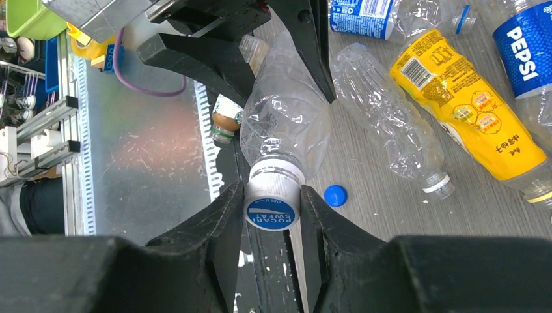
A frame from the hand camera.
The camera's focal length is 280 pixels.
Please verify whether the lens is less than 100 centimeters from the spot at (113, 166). yes
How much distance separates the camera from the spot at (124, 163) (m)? That's 0.604 meters.
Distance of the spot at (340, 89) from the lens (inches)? 14.2 inches, roughly.
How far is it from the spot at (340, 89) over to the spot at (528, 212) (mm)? About 247 millimeters.
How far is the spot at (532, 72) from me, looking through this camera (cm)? I'd estimate 26.9 centimeters.
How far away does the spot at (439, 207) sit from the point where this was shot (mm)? 338 millimeters or so.
